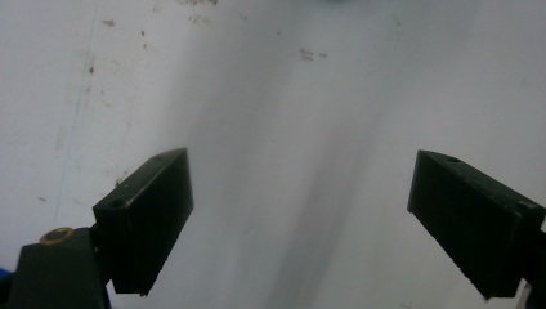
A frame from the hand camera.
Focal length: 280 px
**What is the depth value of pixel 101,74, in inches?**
7.0in

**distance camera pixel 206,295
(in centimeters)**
18.2cm

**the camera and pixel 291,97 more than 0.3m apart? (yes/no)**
No

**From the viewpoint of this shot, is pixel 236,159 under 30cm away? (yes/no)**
Yes

